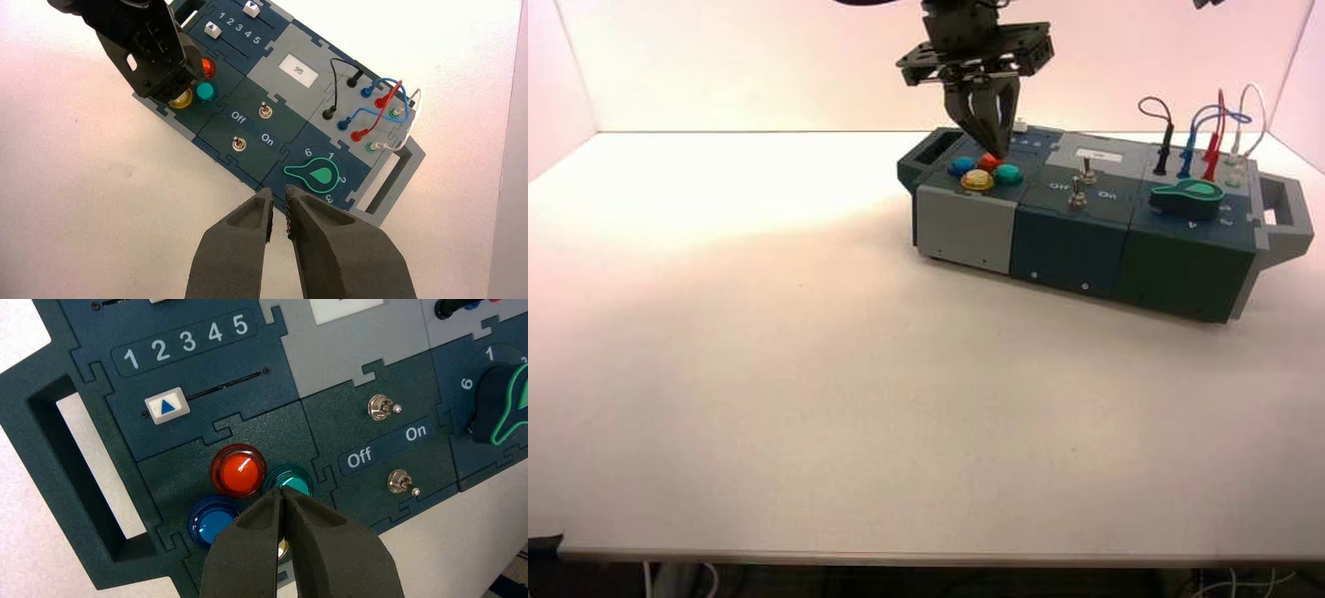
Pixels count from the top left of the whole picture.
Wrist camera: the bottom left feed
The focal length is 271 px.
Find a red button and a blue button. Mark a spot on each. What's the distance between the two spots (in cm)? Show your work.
Red button: at (238, 472), depth ≈ 14.9 cm
Blue button: at (211, 521), depth ≈ 14.9 cm
Gap in the image plane ≈ 3.1 cm
Depth gap = 14.9 − 14.9 = 0.0 cm
Straight-line distance = √(gap in the image plane² + depth gap²) = √(3.1² + 0.0²) = 3.1 cm
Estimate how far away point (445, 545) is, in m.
0.320
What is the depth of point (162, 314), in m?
0.136
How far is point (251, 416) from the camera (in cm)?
15.5
